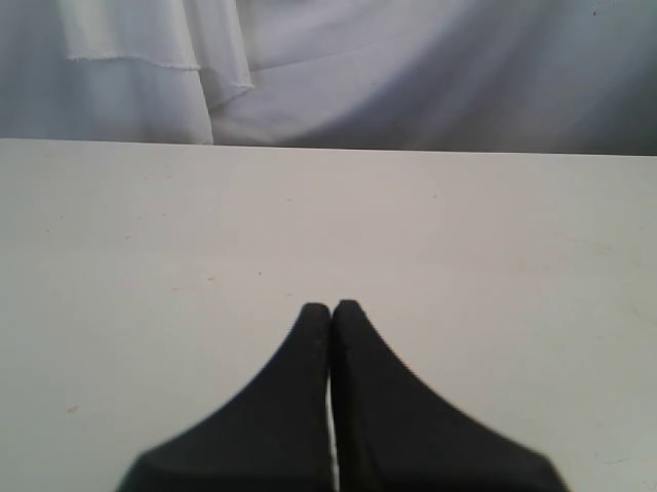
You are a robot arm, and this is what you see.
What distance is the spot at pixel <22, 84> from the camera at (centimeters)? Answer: 80.9 centimeters, roughly.
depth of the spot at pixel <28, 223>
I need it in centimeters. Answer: Close to 50.9 centimeters.
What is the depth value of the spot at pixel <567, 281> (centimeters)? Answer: Somewhere near 42.8 centimeters.
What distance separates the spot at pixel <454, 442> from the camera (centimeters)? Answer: Estimated at 6.1 centimeters.
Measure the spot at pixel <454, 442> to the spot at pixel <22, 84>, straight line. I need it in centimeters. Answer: That's roughly 93.1 centimeters.
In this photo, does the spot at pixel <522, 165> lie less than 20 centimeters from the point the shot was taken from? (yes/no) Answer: no
